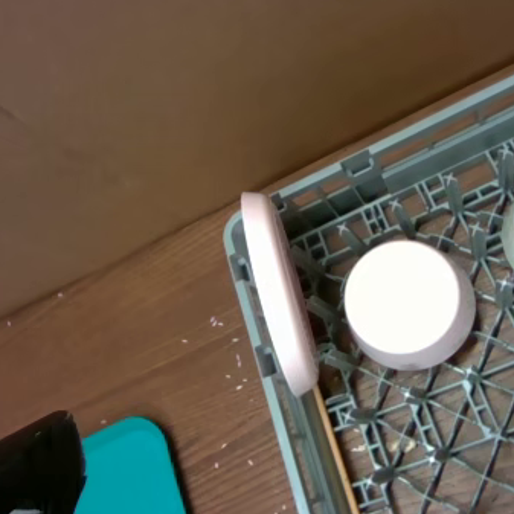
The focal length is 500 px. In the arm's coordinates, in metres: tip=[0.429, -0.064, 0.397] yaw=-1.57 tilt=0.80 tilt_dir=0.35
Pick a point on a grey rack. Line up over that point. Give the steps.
Grey rack: at (488, 430)
Spot straight below the gripper: (457, 422)
Gap right in the image ≈ 0.026 m
Gap up in the image ≈ -0.007 m
Image right, in the arm's axes = (cos(yaw), sin(yaw)) = (cos(-1.57), sin(-1.57)) = (0.001, -1.000)
Image up, in the arm's axes = (-sin(yaw), cos(yaw)) = (1.000, 0.001)
Move = gap right × image right + gap up × image up = 0.026 × (0.001, -1.000) + (-0.007) × (1.000, 0.001) = (-0.007, -0.026) m
Target = tip + move = (0.429, -0.064) + (-0.007, -0.026) = (0.422, -0.090) m
Length of the move = √((-0.007)² + (-0.026)²) = 0.027 m
Lined up already (within 0.02 m)? 0.027 ≥ 0.02, so no
